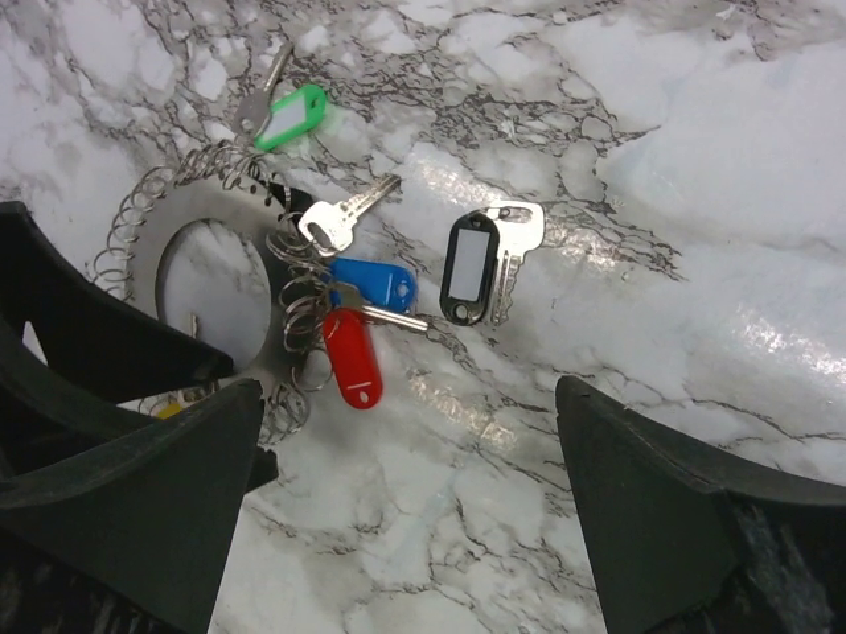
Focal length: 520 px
Please indicate whether the blue-tagged key at pixel [386, 284] is to the right or left of the gripper jaws in the image.
Left
How should the blue-tagged key at pixel [386, 284] be displaced, using the camera's left/right, up/down and forward/back directions, so that it sits where the red-tagged key at pixel [350, 353] is?
Left by 17 millimetres / down by 32 millimetres / forward by 8 millimetres
